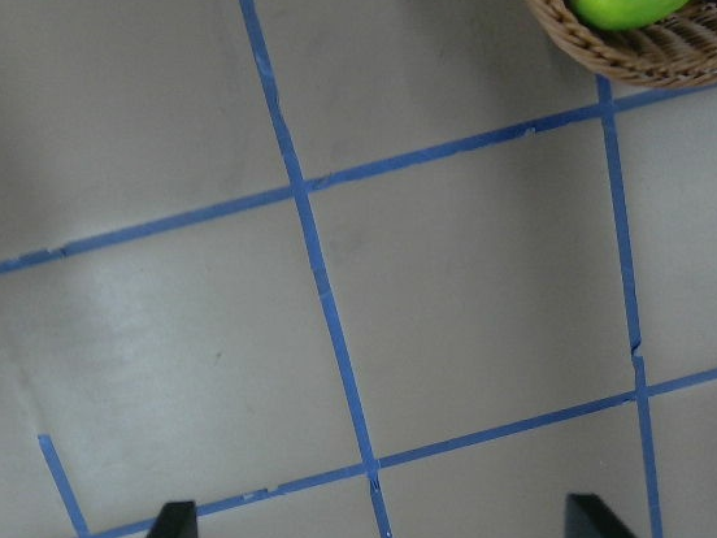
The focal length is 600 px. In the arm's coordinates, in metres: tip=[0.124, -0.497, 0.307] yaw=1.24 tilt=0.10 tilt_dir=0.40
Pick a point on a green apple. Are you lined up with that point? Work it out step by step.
Green apple: at (605, 4)
Where the gripper would land: (321, 295)
Gap right in the image ≈ 0.177 m
Gap up in the image ≈ 0.189 m
Image right, in the arm's axes = (cos(yaw), sin(yaw)) = (cos(1.24), sin(1.24)) = (0.325, 0.946)
Image up, in the arm's axes = (-sin(yaw), cos(yaw)) = (-0.946, 0.325)
Move = gap right × image right + gap up × image up = 0.177 × (0.325, 0.946) + 0.189 × (-0.946, 0.325) = (-0.121, 0.229) m
Target = tip + move = (0.124, -0.497) + (-0.121, 0.229) = (0.003, -0.268) m
Length of the move = √((-0.121)² + 0.229²) = 0.259 m
Lined up (within 0.02 m)? 0.259 ≥ 0.02, so no
